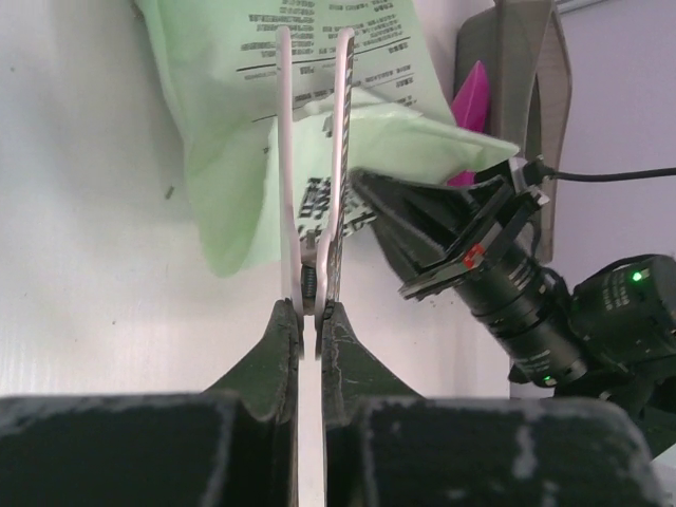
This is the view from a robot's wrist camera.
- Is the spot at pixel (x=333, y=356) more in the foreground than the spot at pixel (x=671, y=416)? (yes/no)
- Yes
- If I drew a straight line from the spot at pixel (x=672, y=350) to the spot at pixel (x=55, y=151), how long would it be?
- ~0.331 meters
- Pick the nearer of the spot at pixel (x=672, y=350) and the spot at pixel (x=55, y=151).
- The spot at pixel (x=55, y=151)
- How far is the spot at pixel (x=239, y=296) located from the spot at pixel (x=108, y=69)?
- ~0.134 meters
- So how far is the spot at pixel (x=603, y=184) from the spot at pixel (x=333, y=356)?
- ~0.859 meters
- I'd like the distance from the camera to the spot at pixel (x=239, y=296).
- ~0.263 meters
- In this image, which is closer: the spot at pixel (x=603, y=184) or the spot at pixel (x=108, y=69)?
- The spot at pixel (x=108, y=69)
